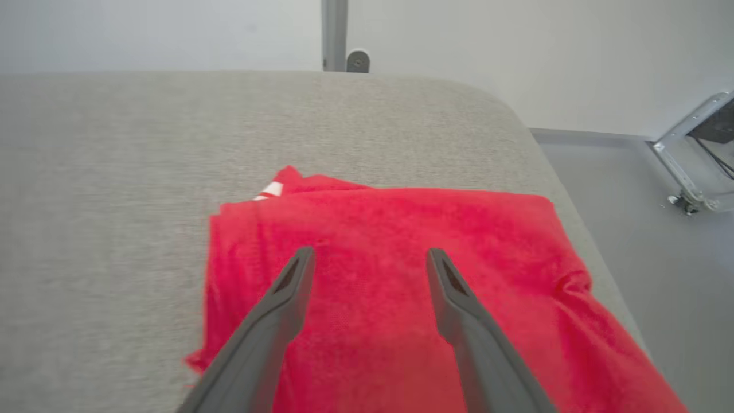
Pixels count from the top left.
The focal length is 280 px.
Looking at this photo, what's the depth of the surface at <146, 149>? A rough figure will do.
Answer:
209 mm
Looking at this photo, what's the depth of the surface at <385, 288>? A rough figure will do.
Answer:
163 mm
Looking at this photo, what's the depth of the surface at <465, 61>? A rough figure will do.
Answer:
591 mm
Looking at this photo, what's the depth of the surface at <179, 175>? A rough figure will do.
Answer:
200 mm
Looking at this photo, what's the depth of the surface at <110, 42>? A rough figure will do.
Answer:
391 mm
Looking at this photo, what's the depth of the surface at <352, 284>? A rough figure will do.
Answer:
162 mm
